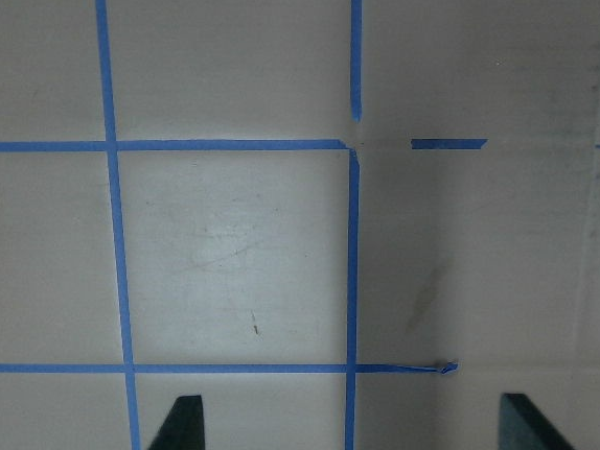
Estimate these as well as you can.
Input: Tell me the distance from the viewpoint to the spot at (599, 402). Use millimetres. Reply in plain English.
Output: Looks like 518 mm.
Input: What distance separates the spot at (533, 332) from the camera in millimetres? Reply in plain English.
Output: 504 mm, roughly.
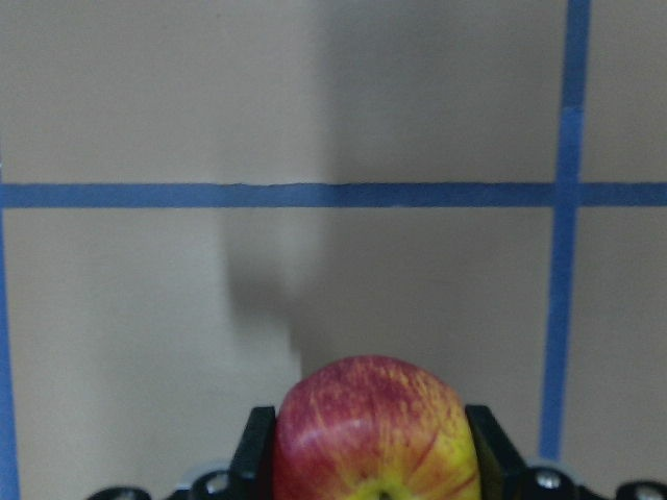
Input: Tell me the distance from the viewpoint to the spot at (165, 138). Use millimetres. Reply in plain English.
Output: Looks like 196 mm.
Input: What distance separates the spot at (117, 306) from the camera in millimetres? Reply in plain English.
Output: 203 mm, roughly.
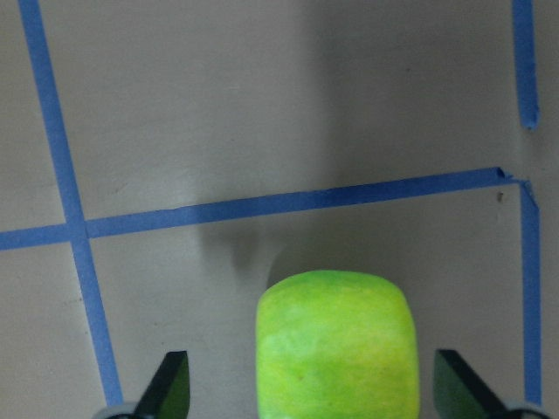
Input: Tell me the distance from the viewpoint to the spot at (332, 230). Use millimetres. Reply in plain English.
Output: Looks like 214 mm.
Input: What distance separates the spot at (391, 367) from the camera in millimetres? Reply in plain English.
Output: 153 mm, roughly.
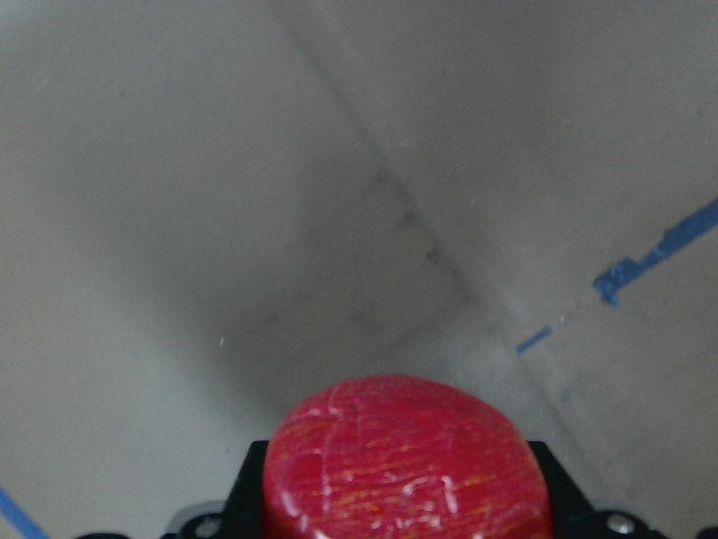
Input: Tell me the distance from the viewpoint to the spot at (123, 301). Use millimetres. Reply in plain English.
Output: Looks like 223 mm.
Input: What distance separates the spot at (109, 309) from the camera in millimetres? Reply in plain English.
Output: 224 mm, roughly.
